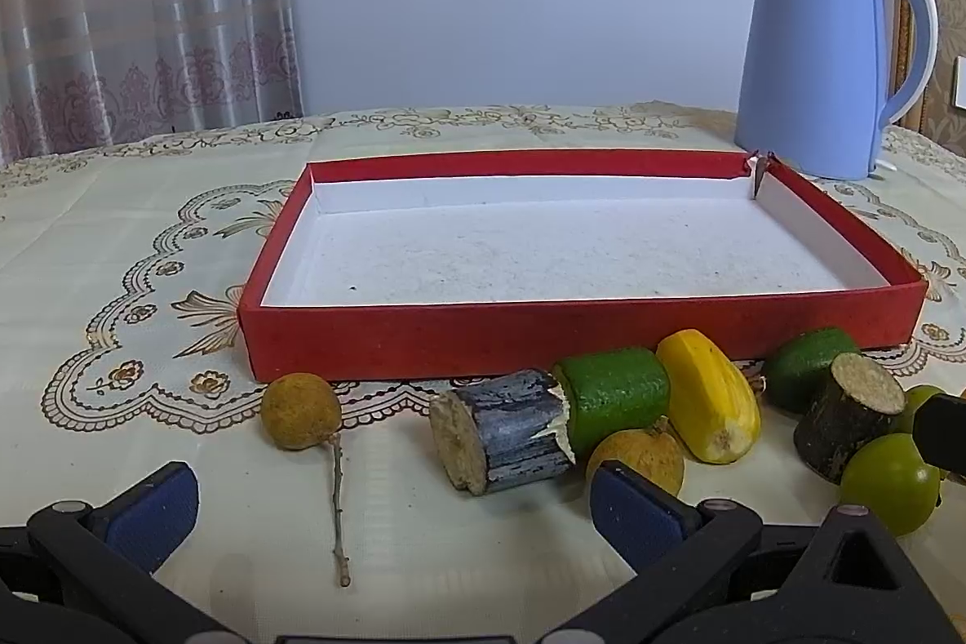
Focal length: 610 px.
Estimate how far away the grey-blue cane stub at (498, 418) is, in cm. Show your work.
Actual span ≈ 3.3 cm
Endpoints: (489, 379), (515, 486)
Span in the image = √((515 − 489)² + (486 − 379)²) = 110 px
Depth = focal length × actual span ÷ span in the image = 610 × 3.3 ÷ 110 = 18.3 cm
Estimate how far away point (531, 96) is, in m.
1.187
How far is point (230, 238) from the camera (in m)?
0.375
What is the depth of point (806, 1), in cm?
39.7
